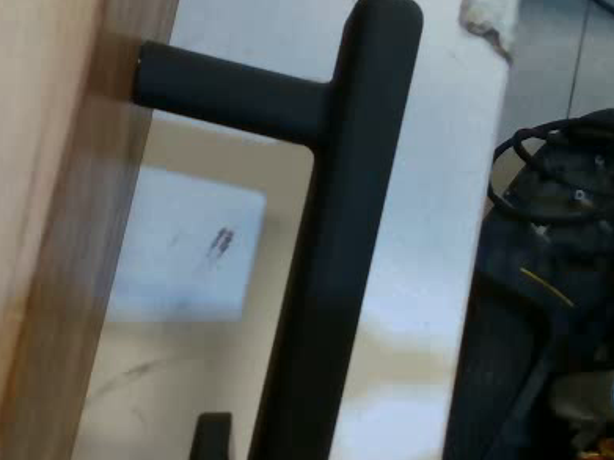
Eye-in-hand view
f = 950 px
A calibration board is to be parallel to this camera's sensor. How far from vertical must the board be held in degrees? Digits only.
82

